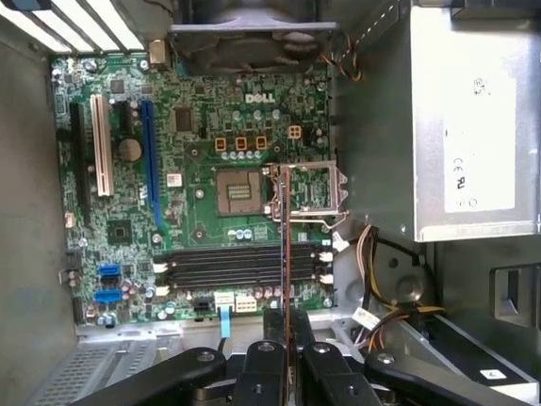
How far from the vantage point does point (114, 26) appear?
0.264 meters

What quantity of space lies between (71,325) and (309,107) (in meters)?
0.297

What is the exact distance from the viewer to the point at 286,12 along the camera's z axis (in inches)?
7.79

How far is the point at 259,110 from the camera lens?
0.337 m

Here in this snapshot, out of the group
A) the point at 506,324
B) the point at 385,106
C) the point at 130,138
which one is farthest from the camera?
the point at 130,138

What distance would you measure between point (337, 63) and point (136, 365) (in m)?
0.299

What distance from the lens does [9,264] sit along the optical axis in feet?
0.819

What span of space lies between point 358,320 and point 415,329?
50mm

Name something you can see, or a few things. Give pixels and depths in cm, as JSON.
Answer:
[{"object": "processor socket", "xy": [239, 189], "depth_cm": 34.2}]

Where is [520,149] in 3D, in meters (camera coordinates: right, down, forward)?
(0.144, -0.031, 0.216)

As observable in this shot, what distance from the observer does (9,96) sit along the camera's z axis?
26.2 centimetres

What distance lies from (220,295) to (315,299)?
0.092 m

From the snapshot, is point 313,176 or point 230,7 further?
point 313,176

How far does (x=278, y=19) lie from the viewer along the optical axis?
19.7 cm

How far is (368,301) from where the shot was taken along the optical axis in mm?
362

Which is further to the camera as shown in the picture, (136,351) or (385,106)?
(136,351)

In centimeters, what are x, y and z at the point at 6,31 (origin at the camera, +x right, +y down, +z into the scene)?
(-18.6, -12.1, 25.4)

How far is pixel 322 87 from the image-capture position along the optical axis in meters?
0.341
